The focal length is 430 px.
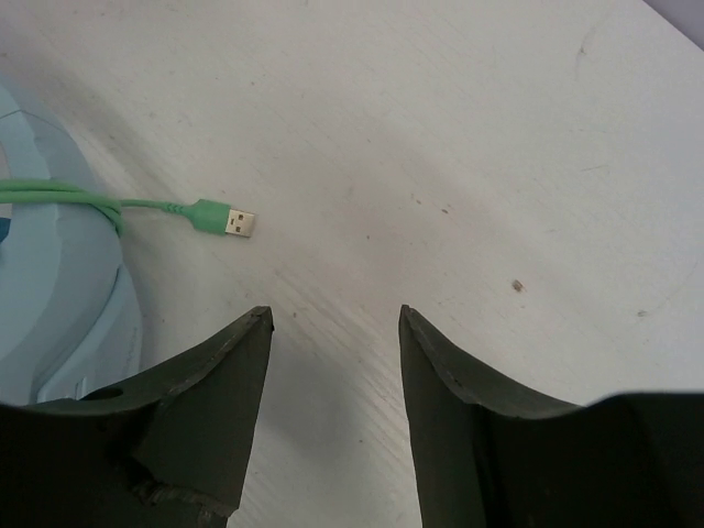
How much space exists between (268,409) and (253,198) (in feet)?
0.344

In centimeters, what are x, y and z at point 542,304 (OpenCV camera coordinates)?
(10.2, 1.8, 23.0)

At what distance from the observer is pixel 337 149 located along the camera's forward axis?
23.4 cm

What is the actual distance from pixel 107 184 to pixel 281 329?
0.372ft

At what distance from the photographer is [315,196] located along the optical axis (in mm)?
226

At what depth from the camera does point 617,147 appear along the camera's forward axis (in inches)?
10.17

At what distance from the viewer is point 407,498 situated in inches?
7.90

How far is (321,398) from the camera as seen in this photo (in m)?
0.205

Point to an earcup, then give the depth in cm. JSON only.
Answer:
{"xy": [55, 297], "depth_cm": 13.1}

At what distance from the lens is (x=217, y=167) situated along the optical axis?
0.223 metres

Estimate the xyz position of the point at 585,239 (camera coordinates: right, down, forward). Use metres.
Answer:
(0.132, -0.018, 0.242)

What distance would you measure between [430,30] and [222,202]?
6.43 inches

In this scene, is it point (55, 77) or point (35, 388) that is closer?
point (35, 388)

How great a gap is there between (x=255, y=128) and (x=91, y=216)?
4.20 inches

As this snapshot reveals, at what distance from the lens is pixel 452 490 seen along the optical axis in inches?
3.08

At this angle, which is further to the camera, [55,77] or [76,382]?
[55,77]

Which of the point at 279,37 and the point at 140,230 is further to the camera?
the point at 279,37

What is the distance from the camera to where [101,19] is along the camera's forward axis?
0.231 metres
